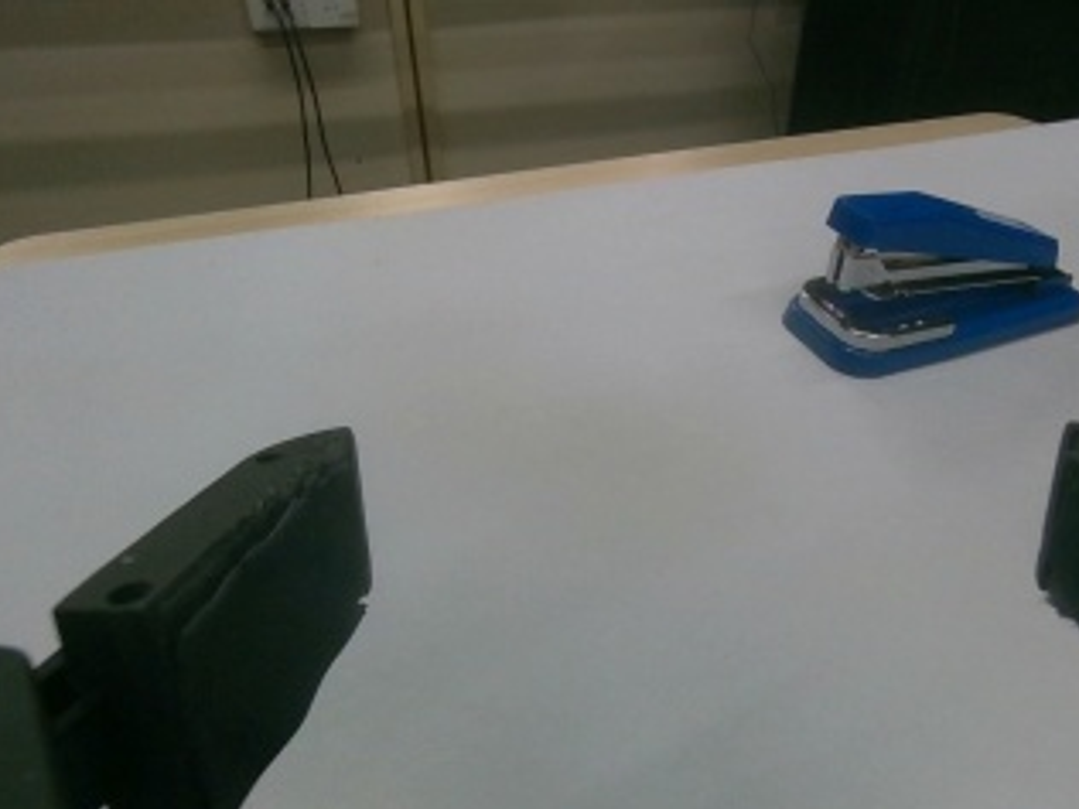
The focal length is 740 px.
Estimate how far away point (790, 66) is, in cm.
180.1
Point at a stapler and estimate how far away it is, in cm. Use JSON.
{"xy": [944, 281], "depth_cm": 30.4}
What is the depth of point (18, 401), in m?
0.262
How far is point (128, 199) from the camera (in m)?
1.226
